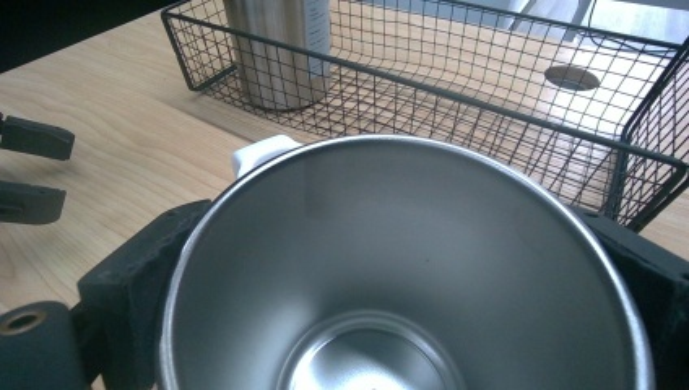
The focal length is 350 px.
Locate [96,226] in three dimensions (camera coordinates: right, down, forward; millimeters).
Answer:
(-173, 23, 245)

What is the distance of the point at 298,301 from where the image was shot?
3.79 inches

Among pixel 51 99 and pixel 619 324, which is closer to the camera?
pixel 619 324

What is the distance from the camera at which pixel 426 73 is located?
14.65 inches

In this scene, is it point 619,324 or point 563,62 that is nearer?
point 619,324

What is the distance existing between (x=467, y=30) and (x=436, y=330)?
43.9cm

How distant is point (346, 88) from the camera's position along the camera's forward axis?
353 mm

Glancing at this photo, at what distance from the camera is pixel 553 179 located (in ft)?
0.85

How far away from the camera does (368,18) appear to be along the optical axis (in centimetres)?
44.0

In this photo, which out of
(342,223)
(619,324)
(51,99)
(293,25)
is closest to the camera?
(619,324)

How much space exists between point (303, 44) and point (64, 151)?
205 millimetres

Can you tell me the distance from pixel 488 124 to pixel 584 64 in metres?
0.17

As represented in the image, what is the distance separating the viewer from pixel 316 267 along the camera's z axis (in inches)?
3.78

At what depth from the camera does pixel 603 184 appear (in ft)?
0.84

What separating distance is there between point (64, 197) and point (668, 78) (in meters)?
0.41

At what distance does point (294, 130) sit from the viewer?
1.017 ft

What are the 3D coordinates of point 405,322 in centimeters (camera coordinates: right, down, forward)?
(1.8, 3.7, 10.3)
